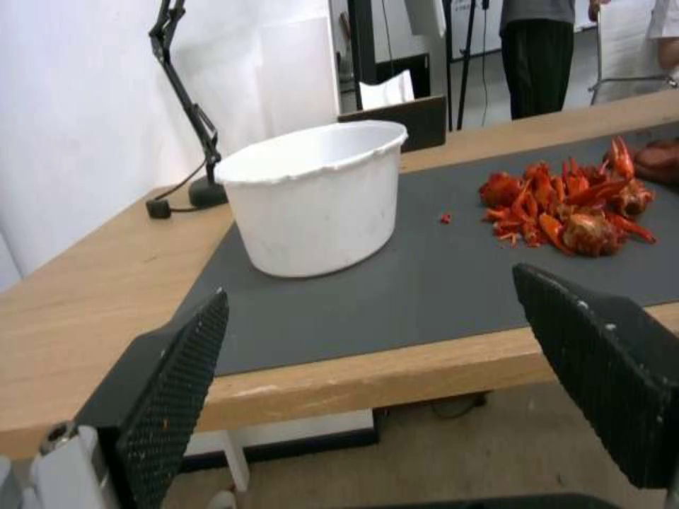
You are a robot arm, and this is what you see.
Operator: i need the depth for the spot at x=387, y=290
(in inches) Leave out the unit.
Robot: 13.9
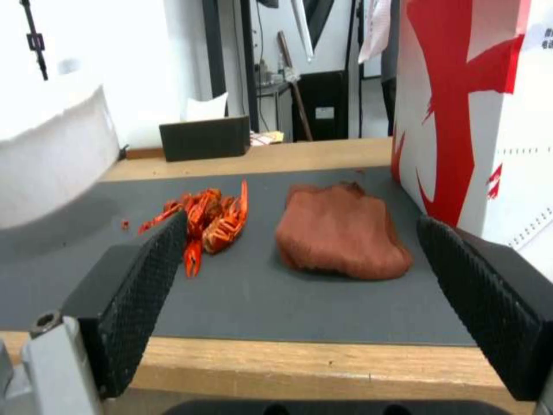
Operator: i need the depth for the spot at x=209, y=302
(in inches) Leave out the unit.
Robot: 11.4
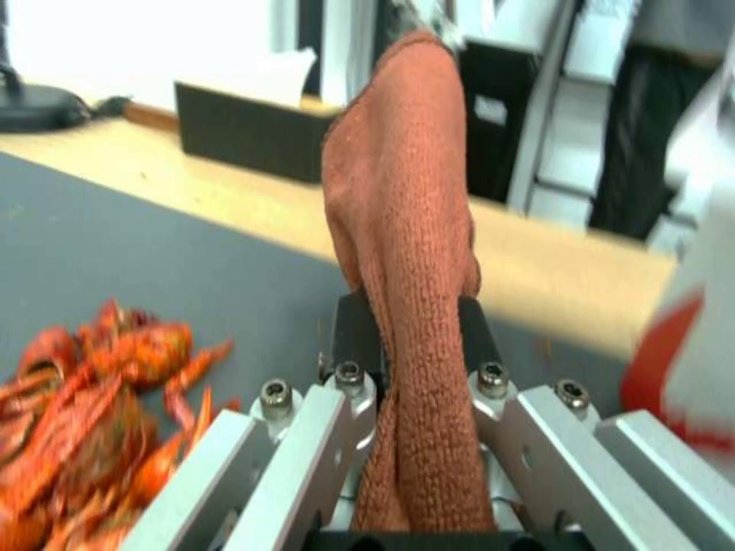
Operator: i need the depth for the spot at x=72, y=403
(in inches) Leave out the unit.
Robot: 7.7
